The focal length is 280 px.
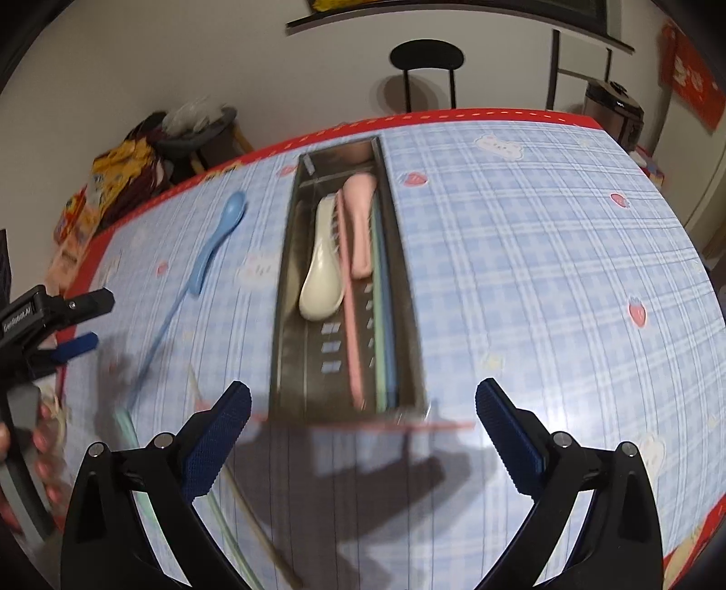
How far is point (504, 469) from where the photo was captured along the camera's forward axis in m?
0.144

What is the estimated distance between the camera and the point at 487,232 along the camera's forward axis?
0.232 metres

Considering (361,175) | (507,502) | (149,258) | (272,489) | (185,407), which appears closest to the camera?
(507,502)

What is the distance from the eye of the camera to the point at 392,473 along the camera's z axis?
0.529 feet

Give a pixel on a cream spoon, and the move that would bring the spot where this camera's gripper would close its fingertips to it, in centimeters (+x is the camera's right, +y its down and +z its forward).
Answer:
(322, 272), offset (-3.3, -6.0, 9.7)

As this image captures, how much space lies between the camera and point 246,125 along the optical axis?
94.2 cm

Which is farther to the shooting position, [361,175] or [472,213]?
[361,175]

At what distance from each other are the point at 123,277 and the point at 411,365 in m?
0.489

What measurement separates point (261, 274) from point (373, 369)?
0.491ft

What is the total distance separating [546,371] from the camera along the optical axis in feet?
0.548

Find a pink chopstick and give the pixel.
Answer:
[363,424]

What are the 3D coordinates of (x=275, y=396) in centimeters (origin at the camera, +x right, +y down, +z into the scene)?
(-5.4, 5.9, 16.2)

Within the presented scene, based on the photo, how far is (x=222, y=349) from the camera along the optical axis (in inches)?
9.30

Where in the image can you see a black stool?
[426, 59]

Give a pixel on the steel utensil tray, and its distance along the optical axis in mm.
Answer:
(410, 317), 168 mm

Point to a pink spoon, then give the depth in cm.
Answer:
(358, 222), 25.7 cm

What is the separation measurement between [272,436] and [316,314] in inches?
4.01

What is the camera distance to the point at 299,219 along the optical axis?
0.828ft

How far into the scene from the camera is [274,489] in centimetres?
16.9

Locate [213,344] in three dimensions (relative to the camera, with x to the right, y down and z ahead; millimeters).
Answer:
(-142, 41, 241)

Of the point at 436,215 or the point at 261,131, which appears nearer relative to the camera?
the point at 436,215

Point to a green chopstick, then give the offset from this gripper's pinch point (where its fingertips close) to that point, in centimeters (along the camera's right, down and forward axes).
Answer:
(219,516), offset (-12.1, 14.5, 3.1)

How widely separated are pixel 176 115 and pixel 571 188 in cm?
114.9
